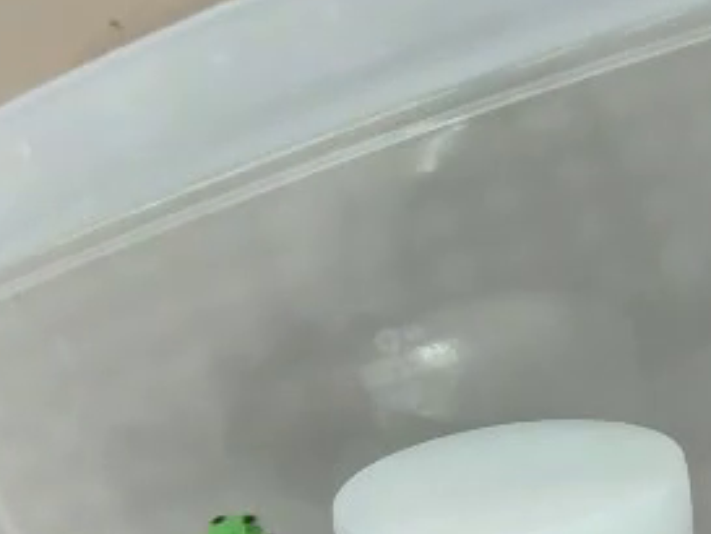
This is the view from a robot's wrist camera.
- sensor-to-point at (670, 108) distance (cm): 14.5
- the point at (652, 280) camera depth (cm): 15.3
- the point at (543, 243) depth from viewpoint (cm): 15.4
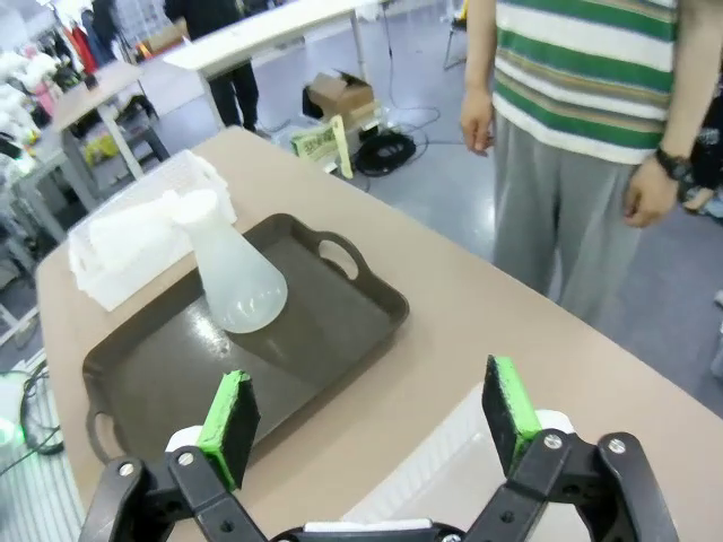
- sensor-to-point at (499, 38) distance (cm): 59.7
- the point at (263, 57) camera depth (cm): 416.7
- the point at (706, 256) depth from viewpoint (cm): 143.7
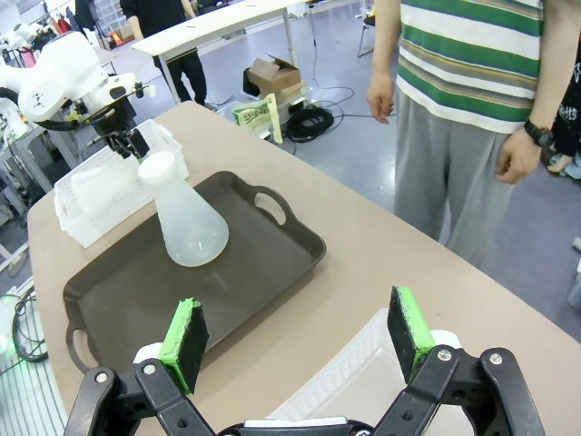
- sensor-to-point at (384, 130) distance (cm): 210.9
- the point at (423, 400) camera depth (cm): 7.2
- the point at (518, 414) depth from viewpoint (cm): 6.1
